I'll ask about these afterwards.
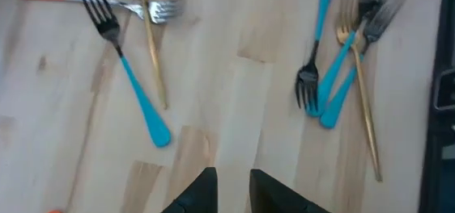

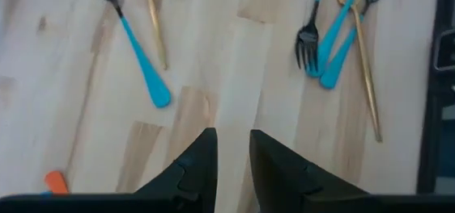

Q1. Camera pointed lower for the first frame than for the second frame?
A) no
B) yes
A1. A

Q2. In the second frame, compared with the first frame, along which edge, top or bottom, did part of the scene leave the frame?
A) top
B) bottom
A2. A

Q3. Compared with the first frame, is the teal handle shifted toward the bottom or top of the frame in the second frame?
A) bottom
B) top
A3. B

